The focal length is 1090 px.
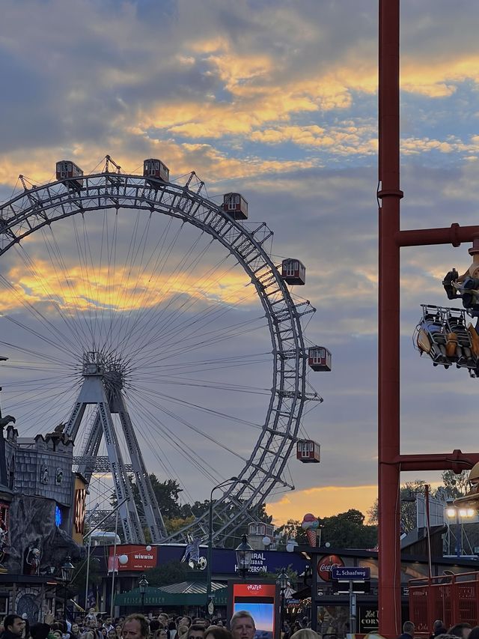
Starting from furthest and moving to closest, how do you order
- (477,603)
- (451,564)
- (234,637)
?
(451,564) → (477,603) → (234,637)

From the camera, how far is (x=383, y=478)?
680 inches

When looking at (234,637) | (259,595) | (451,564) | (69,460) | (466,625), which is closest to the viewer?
(234,637)

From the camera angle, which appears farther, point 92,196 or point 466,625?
point 92,196

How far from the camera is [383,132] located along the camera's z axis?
18312 millimetres

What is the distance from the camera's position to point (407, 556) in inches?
1519

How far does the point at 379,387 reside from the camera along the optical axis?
57.1ft

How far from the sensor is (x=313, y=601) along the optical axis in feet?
123

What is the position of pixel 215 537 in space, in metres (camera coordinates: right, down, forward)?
(-1.59, 14.22, 70.94)

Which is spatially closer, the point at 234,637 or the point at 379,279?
the point at 234,637

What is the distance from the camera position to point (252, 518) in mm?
71625

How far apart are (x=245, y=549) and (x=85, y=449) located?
3149 centimetres

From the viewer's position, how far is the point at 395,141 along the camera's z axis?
1822 cm

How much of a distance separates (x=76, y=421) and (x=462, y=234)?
2127 inches

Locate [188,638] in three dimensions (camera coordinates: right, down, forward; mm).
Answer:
(-529, 3336, 11367)

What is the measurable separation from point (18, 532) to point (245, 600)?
33.3m

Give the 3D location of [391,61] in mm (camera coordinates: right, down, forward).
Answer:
(2591, -4402, 18578)

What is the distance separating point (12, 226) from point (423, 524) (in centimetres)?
3108

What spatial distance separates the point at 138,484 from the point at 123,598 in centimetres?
910

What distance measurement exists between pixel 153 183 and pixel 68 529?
21.7 m

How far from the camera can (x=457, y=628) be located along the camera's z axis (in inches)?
465

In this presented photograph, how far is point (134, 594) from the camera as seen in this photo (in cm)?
6241

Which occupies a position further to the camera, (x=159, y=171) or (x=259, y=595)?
(x=159, y=171)
